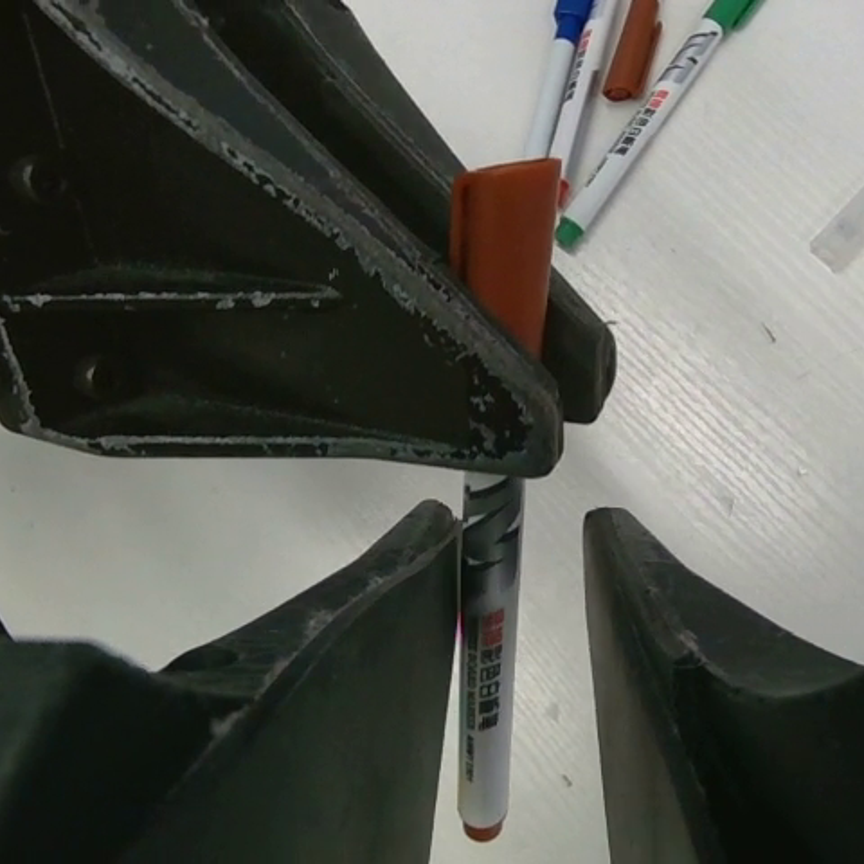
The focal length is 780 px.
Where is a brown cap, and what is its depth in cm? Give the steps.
Position in the image: (504, 193)
Edges: (450, 248), (549, 257)
Apparent size = √((549 - 450)² + (257 - 248)²) = 99 px
True size ≈ 1.3 cm
Distance = focal length × true size / apparent size = 780 × 1.3 / 99 = 10.2 cm
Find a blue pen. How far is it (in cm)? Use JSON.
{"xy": [569, 36], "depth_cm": 29.8}
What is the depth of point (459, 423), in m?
0.107
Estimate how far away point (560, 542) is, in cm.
27.7
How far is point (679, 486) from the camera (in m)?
0.272
